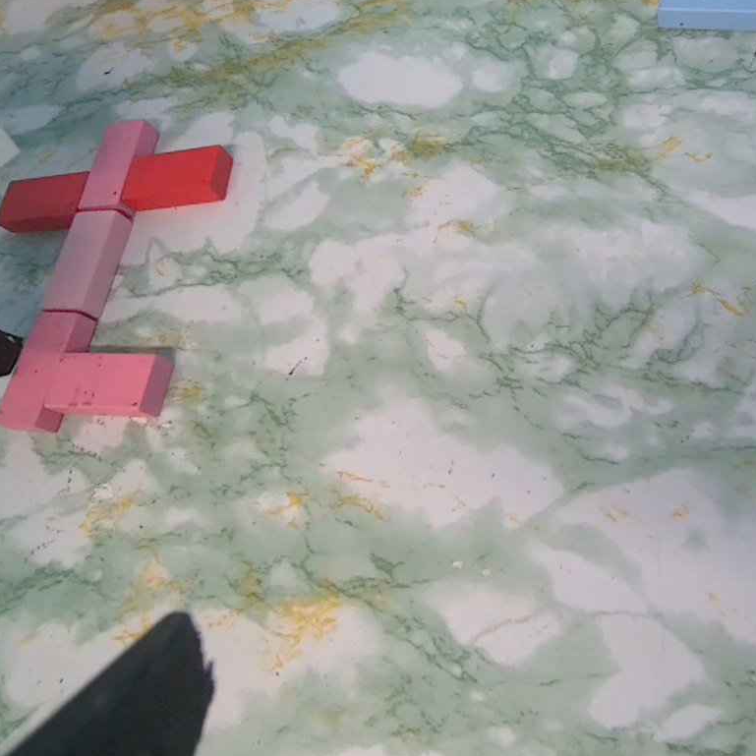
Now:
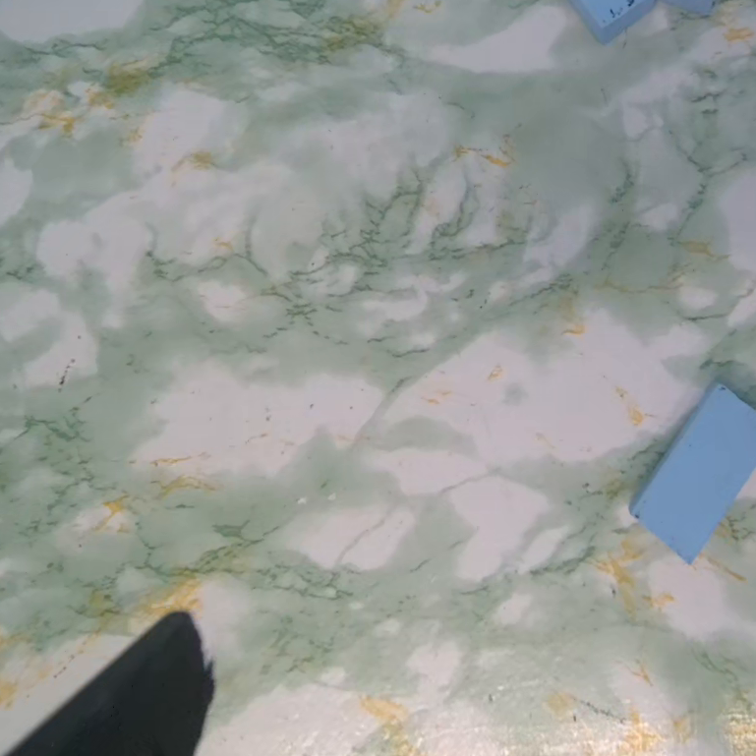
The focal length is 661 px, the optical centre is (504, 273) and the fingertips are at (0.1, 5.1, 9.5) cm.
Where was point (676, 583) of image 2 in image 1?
out of view
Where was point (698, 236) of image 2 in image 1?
out of view
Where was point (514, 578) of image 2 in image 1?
[647, 743]
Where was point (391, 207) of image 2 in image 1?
[618, 319]
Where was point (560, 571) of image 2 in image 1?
out of view
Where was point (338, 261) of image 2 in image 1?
[555, 351]
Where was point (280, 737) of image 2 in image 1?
out of view
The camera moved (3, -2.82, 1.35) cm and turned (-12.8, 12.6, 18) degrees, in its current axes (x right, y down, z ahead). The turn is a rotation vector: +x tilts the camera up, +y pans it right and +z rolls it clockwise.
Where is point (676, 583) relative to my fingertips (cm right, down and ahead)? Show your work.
Match in image 1: out of view, so can't triangulate
Estimated depth: about 26.3 cm
Right of the camera: about 6.8 cm
Down from the camera: about 11.5 cm
Offset = (right, down, depth) - fingertips = (6.8, 11.5, 26.3) - (0.1, 5.1, 9.5) = (6.7, 6.4, 16.8) cm
Between the fingers? no
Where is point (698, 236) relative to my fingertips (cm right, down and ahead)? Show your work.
Match in image 1: out of view, so can't triangulate
Estimated depth: about 28.8 cm
Right of the camera = (x - centre x) * depth / focal length = (698 - 504) * 28.8 / 661 = 8.5 cm
Down from the camera = (y - centre y) * depth / focal length = (236 - 273) * 28.8 / 661 = -1.6 cm
Offset = (right, down, depth) - fingertips = (8.5, -1.6, 28.8) - (0.1, 5.1, 9.5) = (8.4, -6.7, 19.3) cm
Between the fingers? no
